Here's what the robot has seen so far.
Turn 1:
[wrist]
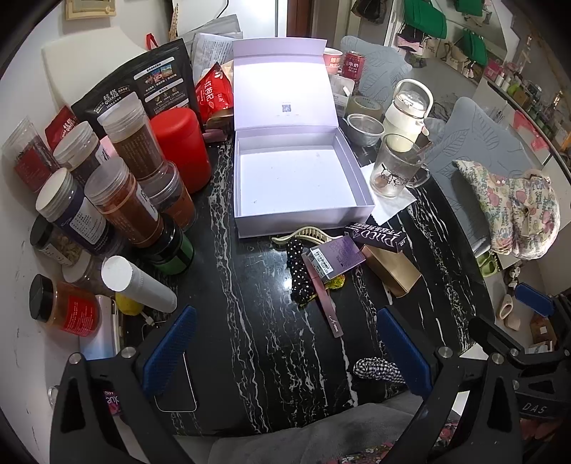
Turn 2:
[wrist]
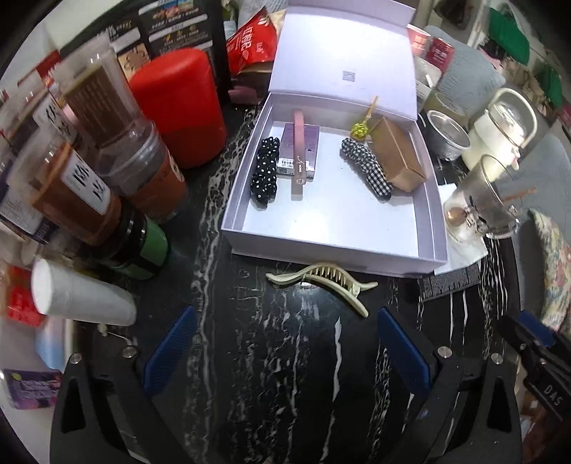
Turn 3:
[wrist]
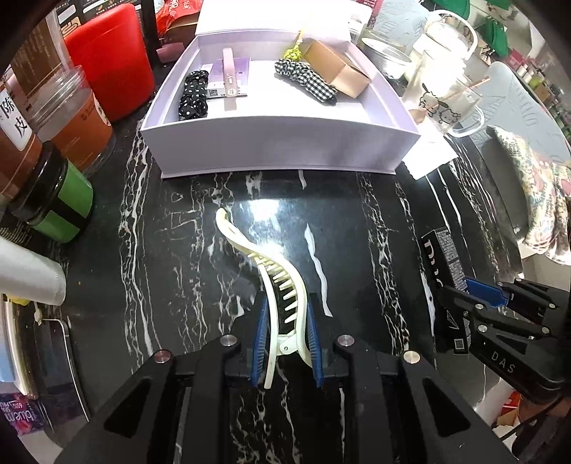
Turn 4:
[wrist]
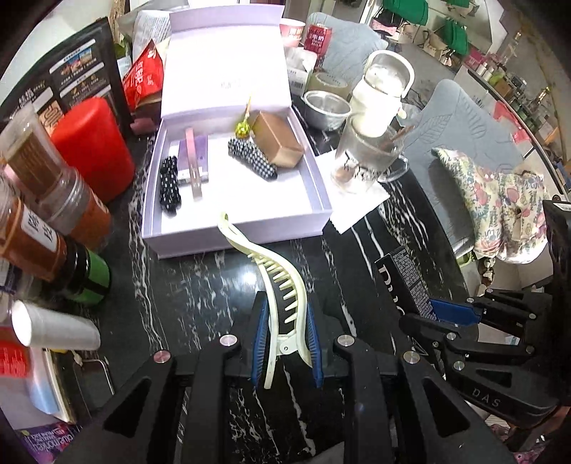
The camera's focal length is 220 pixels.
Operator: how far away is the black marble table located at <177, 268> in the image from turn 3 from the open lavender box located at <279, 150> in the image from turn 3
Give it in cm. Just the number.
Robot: 11.5
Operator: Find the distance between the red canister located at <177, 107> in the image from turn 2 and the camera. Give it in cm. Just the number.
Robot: 18.1
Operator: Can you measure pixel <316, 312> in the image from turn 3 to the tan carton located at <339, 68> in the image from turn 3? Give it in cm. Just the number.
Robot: 23.9
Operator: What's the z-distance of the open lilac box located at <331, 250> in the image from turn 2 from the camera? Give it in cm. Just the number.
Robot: 18.3
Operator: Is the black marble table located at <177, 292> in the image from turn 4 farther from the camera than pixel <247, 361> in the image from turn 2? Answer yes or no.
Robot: yes
